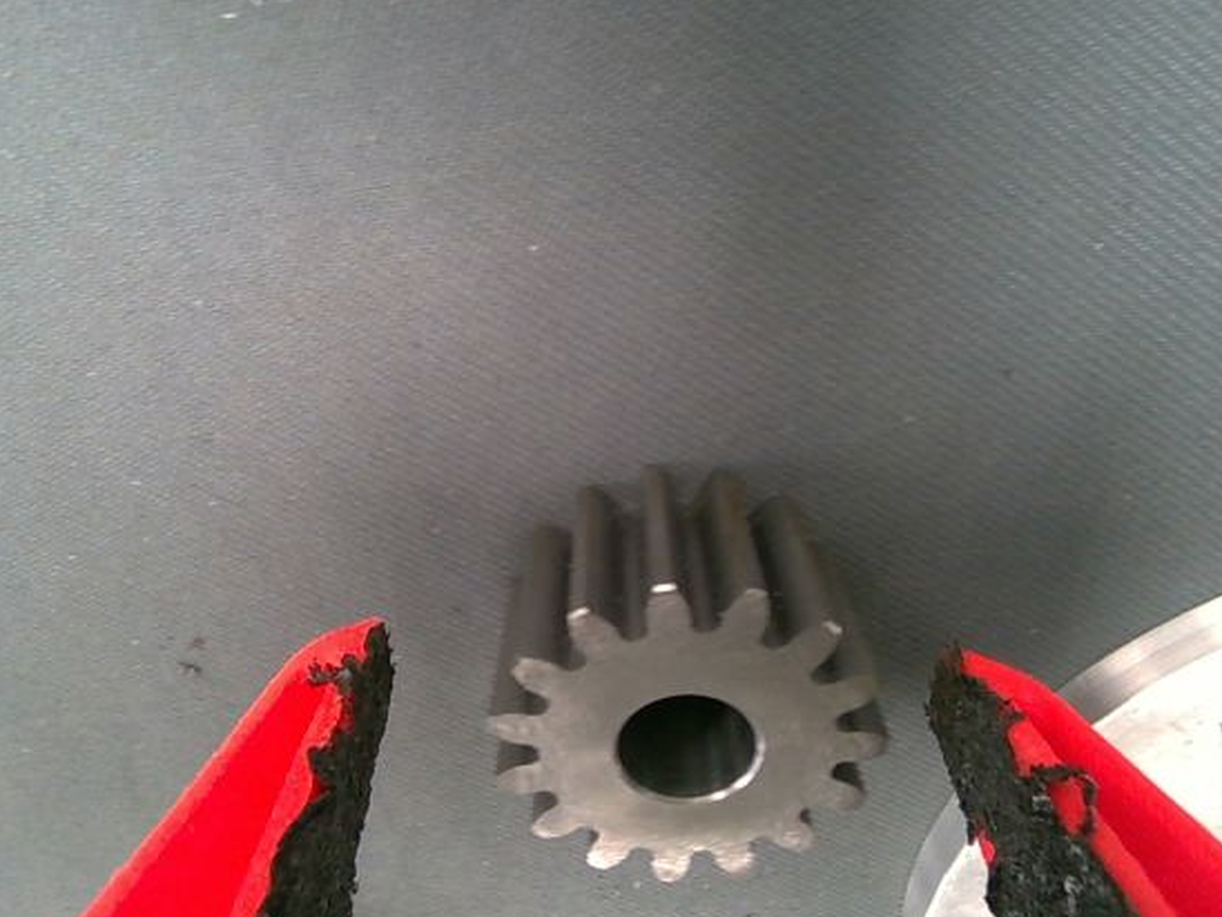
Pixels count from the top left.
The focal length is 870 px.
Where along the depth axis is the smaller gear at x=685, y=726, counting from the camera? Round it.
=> Close to 10 cm.
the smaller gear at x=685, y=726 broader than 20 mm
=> yes
